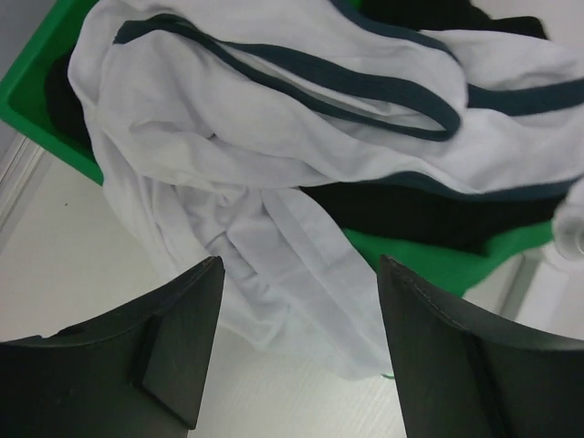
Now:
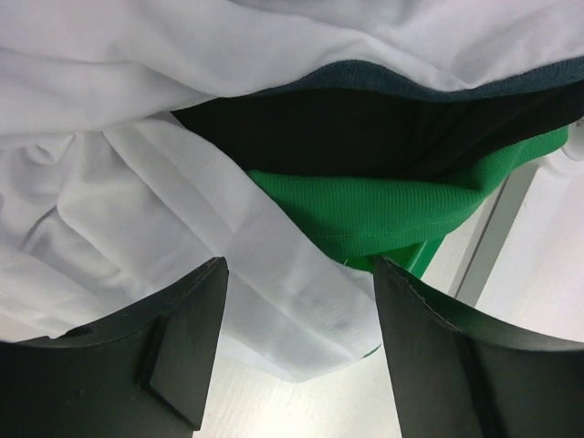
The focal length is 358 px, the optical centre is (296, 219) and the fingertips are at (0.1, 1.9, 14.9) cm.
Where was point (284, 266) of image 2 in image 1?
[358, 290]
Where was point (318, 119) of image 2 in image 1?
[389, 202]
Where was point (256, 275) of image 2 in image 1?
[339, 293]
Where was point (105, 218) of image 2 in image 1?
[255, 242]
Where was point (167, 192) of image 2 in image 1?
[290, 234]
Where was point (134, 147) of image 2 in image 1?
[276, 204]
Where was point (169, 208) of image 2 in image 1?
[289, 244]
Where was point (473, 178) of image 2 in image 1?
[483, 250]
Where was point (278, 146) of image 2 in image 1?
[363, 215]
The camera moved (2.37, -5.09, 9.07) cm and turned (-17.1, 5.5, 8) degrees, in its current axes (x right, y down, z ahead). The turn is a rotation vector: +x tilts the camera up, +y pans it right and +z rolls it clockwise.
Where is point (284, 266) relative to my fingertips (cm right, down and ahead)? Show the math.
In image 1: (358, 290)
Lens distortion: small
Without the rotation = (358, 290) rotated by (17.1, -5.5, -8) degrees = (324, 175)
Shift in y = 175 - 266 = -91 px
Pixels from centre = 175 - 219 = -44 px
Depth = (focal length * move down - pixels from centre * move ahead) / shift = (358 * (-5.09) - (-44) * 9.07) / (-91) = (-1822.22 - (-399.08)) / (-91) = -1423.14 / (-91) = 15.6 cm
Right of the camera = (x - centre x) * depth / focal length = (284 - 296) * 15.6 / 358 = -0.5 cm
Down from the camera = (y - centre y) * depth / focal length = (266 - 219) * 15.6 / 358 = 2.0 cm
Offset = (right, down, depth) - fingertips = (-0.5, 2.0, 15.6) - (0.1, 1.9, 14.9) = (-0.6, 0.1, 0.7) cm
Between the fingers? yes
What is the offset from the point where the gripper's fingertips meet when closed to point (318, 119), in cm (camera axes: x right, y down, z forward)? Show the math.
In image 1: (389, 202)
Lens distortion: small
Without the rotation = (389, 202) rotated by (17.1, -5.5, -8) degrees = (347, 80)
Shift in y = 80 - 119 = -39 px
Pixels from centre = 80 - 219 = -139 px
Depth = (focal length * move down - pixels from centre * move ahead) / shift = (358 * (-5.09) - (-139) * 9.07) / (-39) = (-1822.22 - (-1260.73)) / (-39) = -561.49 / (-39) = 14.4 cm
Right of the camera = (x - centre x) * depth / focal length = (318 - 296) * 14.4 / 358 = 0.9 cm
Down from the camera = (y - centre y) * depth / focal length = (119 - 219) * 14.4 / 358 = -4.0 cm
Offset = (right, down, depth) - fingertips = (0.9, -4.0, 14.4) - (0.1, 1.9, 14.9) = (0.8, -5.9, -0.5) cm
Between the fingers? no
